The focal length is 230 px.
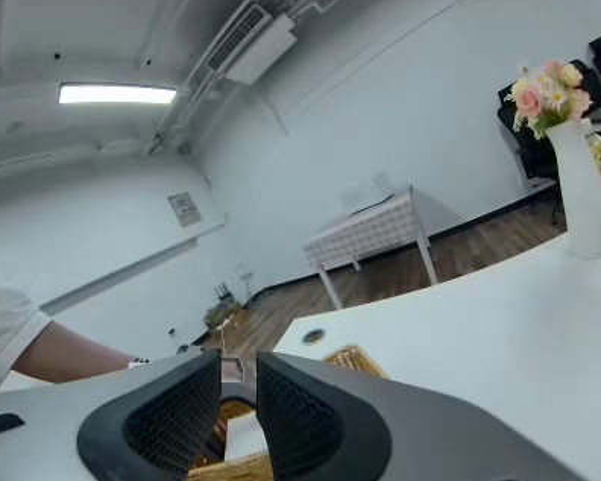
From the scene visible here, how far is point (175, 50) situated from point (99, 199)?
2.113m

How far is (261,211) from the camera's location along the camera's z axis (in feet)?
11.488

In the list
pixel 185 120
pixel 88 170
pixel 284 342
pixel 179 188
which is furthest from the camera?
pixel 179 188

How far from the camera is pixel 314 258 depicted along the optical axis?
7.252 ft

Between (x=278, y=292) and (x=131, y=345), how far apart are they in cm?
228.3

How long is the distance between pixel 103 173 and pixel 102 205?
0.505m

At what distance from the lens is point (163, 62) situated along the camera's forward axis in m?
1.950

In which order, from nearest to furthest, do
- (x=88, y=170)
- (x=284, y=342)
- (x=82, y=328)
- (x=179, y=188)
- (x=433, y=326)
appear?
(x=433, y=326)
(x=284, y=342)
(x=82, y=328)
(x=88, y=170)
(x=179, y=188)

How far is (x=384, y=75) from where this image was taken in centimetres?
225.1

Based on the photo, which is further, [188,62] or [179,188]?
[179,188]

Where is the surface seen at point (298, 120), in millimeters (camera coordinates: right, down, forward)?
(24, -1550, 2813)

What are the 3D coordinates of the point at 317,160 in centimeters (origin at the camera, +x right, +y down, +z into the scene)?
(24.8, -102.5, 290.7)

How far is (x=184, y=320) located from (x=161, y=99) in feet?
9.175

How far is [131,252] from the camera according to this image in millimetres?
2383

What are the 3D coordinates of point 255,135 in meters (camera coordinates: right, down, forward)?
(-0.598, -1.529, 3.113)

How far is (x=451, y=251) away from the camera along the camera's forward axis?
2228 mm

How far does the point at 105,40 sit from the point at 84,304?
285.2cm

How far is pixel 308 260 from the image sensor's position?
2248 millimetres

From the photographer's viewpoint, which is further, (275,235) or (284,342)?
(275,235)

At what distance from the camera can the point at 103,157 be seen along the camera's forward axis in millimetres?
2332

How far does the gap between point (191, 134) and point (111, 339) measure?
3.450 meters

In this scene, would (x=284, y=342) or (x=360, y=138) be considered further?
(x=360, y=138)

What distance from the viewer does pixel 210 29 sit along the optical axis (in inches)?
77.18
